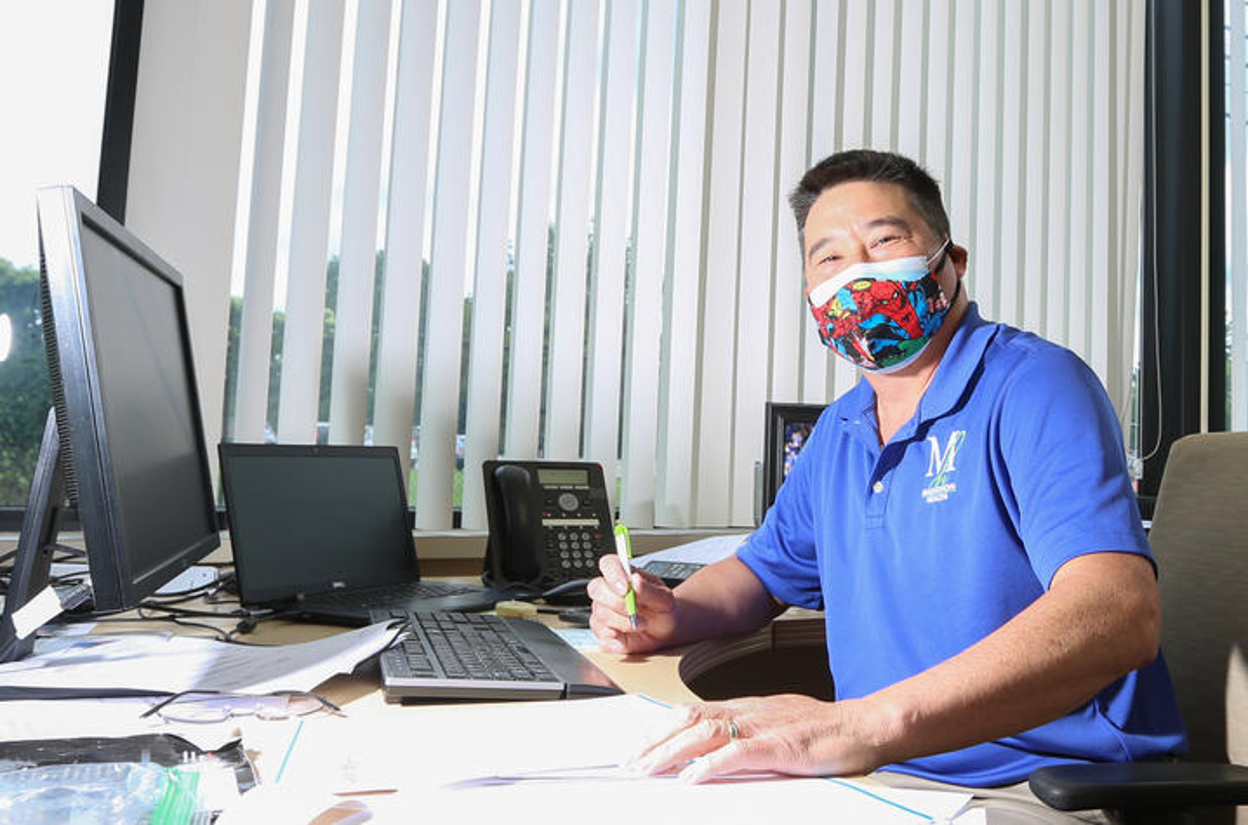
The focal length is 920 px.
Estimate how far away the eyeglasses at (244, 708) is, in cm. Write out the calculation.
Opposite edges: (147, 708), (340, 708)
Real size ~ 17.4 cm
Size in the image = 340 - 147 = 193 px
Depth = focal length * real size / size in the image = 920 * 17.4 / 193 = 82.9 cm
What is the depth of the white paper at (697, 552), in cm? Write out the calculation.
Opposite edges: (635, 566), (748, 536)
Real size ~ 24.1 cm
Size in the image = sqrt((748 - 635)**2 + (566 - 536)**2) = 117 px
Depth = focal length * real size / size in the image = 920 * 24.1 / 117 = 189.5 cm
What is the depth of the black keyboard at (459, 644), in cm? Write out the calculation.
Opposite edges: (382, 668), (555, 674)
Real size ~ 19.2 cm
Size in the image = sqrt((555 - 382)**2 + (674 - 668)**2) = 173 px
Depth = focal length * real size / size in the image = 920 * 19.2 / 173 = 102.1 cm
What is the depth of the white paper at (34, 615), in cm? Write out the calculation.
Opposite edges: (14, 630), (59, 595)
Real size ~ 5.9 cm
Size in the image = sqrt((59 - 14)**2 + (630 - 595)**2) = 57 px
Depth = focal length * real size / size in the image = 920 * 5.9 / 57 = 95.2 cm
